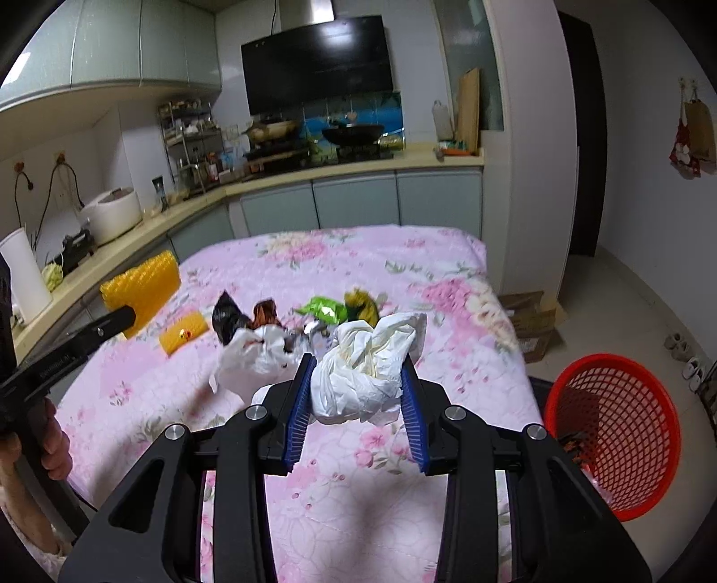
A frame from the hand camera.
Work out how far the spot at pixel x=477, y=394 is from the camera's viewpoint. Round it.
Approximately 21 centimeters.
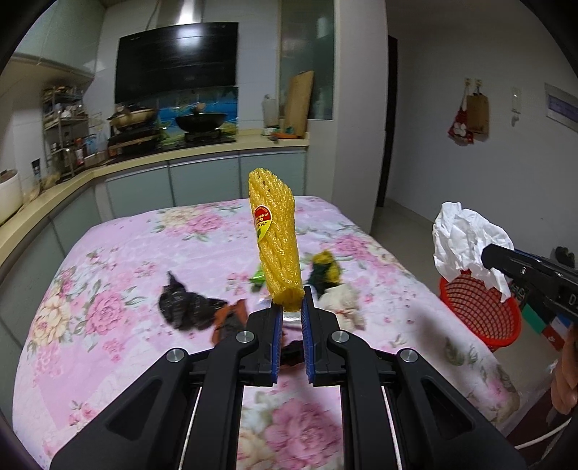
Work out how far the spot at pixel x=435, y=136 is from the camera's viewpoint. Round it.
Approximately 160 centimeters.
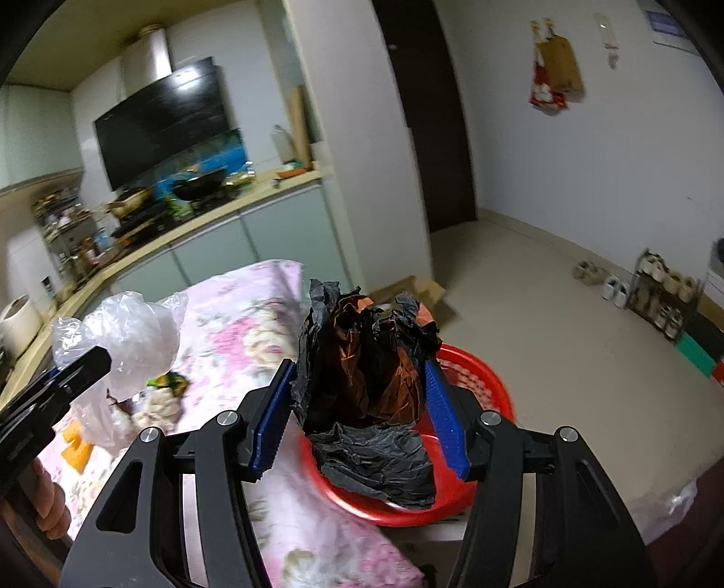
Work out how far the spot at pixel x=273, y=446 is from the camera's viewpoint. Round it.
Approximately 8 centimeters.
